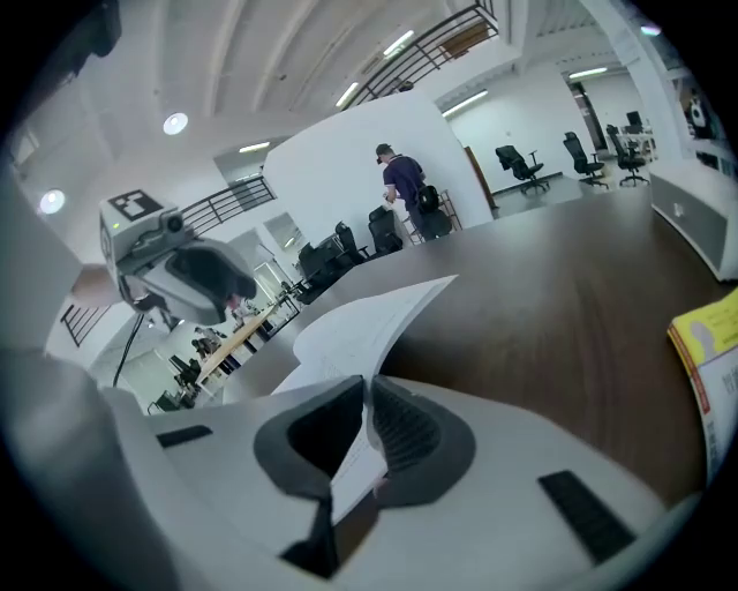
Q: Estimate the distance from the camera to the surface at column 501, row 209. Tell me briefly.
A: I'd say 2.72 m.
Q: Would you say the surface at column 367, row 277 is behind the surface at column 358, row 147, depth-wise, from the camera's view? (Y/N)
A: N
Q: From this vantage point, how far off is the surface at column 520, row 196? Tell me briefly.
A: Around 2.68 m.
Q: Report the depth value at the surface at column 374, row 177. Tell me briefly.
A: Roughly 2.47 m from the viewpoint.
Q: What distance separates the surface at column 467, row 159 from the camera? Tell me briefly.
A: I'd estimate 1.67 m.
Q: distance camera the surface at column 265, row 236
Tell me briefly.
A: Estimated at 3.89 m.
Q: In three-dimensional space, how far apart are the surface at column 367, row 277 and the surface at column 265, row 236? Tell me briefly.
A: roughly 4.38 m
